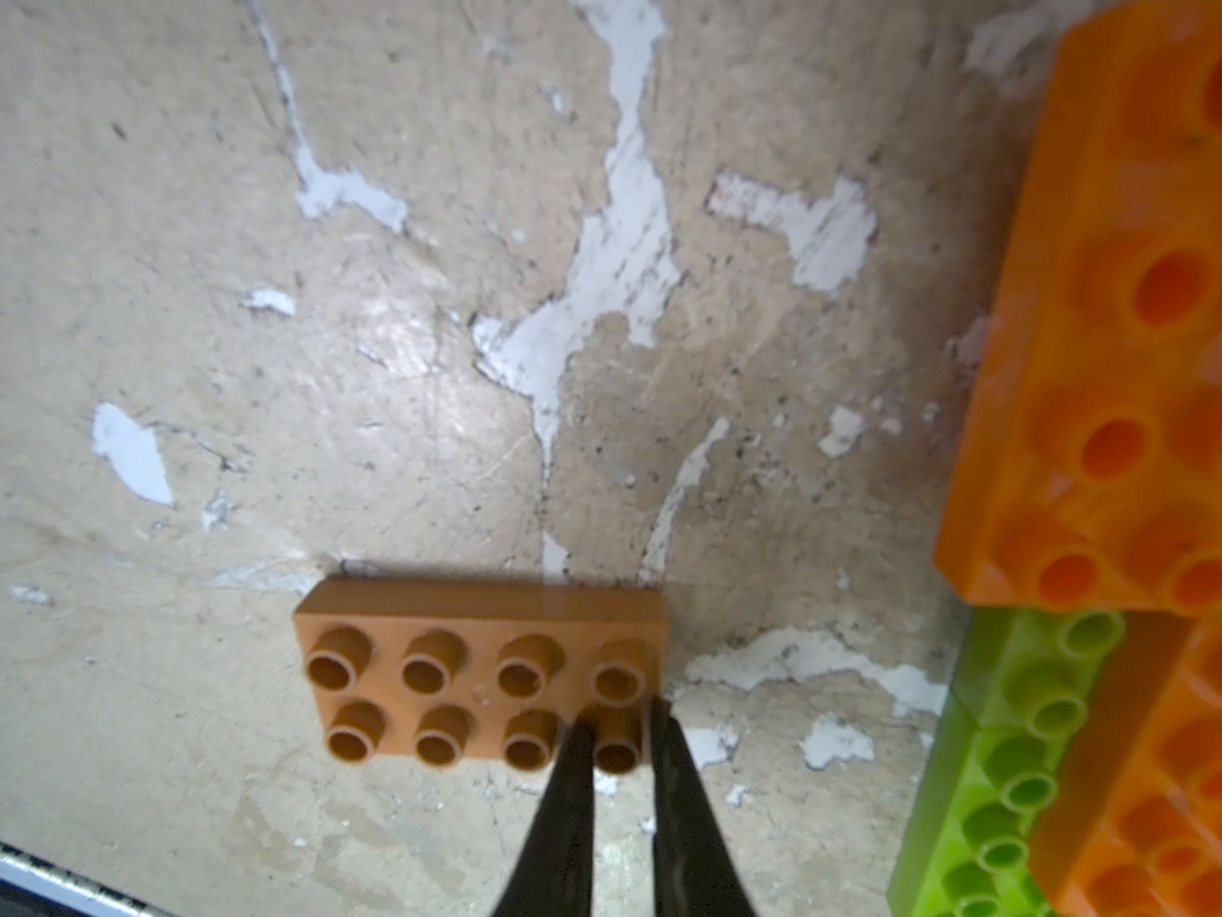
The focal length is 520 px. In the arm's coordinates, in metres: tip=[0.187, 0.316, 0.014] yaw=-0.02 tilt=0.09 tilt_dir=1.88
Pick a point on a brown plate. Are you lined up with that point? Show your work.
Brown plate: at (479, 674)
Where the gripper would land: (620, 751)
Error right in the image ≈ -0.024 m
Error up in the image ≈ 0.016 m
Image right, in the arm's axes = (cos(yaw), sin(yaw)) = (cos(-0.02), sin(-0.02)) = (1.000, -0.020)
Image up, in the arm's axes = (-sin(yaw), cos(yaw)) = (0.020, 1.000)
Move = error right × image right + error up × image up = -0.024 × (1.000, -0.020) + 0.016 × (0.020, 1.000) = (-0.024, 0.016) m
Target = tip + move = (0.187, 0.316) + (-0.024, 0.016) = (0.163, 0.332) m
Length of the move = √((-0.024)² + 0.016²) = 0.029 m
Lined up (within 0.02 m)? 0.029 ≥ 0.02, so no
